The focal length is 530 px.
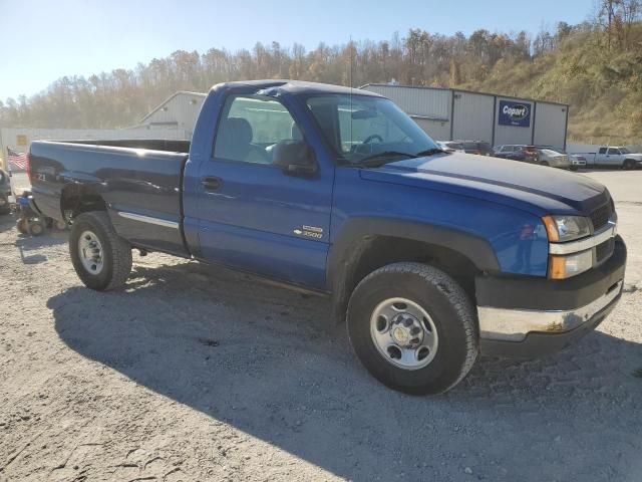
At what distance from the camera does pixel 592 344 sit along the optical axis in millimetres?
4078

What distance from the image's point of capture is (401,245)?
3.45 meters

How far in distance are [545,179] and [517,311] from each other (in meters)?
1.02

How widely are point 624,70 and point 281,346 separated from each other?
60.7m

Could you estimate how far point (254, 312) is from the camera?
4762 millimetres

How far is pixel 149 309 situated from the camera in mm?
4820

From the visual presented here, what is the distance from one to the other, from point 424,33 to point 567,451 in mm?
74041

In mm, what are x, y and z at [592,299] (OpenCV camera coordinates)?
(1545, 334, 3004)

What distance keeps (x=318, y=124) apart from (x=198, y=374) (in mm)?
1908

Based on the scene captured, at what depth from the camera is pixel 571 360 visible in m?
3.82

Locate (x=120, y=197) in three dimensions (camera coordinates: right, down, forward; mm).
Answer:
(-1824, -398, 4809)

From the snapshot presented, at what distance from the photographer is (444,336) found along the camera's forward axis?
3.08 metres

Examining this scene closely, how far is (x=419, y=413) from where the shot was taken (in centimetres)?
314

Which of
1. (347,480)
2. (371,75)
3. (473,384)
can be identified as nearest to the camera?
(347,480)

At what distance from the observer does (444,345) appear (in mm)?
3098

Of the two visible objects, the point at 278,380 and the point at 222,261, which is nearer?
the point at 278,380

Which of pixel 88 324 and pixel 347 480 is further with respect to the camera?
pixel 88 324

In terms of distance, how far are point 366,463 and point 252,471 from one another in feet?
1.89

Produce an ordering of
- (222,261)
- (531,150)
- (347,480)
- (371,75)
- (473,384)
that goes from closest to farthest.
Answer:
(347,480) < (473,384) < (222,261) < (371,75) < (531,150)

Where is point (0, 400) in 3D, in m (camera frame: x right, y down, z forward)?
(-2.00, 0.99, 3.30)

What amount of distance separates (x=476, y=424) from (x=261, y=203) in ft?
6.59

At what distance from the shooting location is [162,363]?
377cm

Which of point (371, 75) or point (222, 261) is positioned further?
point (371, 75)
